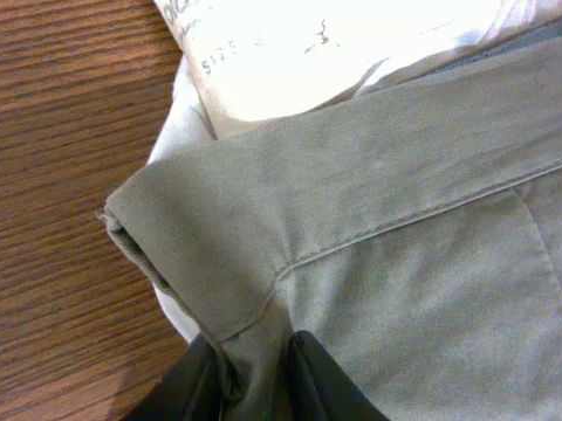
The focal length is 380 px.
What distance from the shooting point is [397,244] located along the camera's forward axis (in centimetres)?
10.3

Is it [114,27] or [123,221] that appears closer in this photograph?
[123,221]

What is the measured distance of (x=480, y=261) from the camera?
0.346 feet

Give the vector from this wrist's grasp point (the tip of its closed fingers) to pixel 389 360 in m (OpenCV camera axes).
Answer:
(0.035, 0.004, 0.006)

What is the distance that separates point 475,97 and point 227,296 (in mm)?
88

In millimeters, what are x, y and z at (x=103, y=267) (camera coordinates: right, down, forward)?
(-50, 16, 104)

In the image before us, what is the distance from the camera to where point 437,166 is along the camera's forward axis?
0.107 m

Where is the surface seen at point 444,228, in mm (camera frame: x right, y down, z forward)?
(44, 5, 106)

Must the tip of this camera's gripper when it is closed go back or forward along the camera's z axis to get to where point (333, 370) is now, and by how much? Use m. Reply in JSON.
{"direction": "back", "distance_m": 0.023}

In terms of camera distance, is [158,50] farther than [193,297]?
Yes

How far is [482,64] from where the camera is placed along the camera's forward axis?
0.112 m

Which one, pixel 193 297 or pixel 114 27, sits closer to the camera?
pixel 193 297

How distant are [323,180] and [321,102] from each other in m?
0.021

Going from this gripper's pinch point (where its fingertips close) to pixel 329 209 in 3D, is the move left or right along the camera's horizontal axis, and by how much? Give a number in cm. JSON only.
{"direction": "right", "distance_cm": 1.9}

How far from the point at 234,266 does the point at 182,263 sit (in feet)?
0.041

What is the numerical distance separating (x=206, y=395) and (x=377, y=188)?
0.065 meters

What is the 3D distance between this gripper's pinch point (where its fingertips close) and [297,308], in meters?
0.015

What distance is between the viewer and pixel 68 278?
101 mm

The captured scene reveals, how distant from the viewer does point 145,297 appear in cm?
10.8

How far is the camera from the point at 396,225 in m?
0.103

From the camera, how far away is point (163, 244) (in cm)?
8.8

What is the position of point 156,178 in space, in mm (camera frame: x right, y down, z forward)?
(-30, -8, 89)

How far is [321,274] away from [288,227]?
1.5cm

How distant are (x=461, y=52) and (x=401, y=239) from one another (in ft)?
0.189

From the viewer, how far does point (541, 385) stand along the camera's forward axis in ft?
0.344
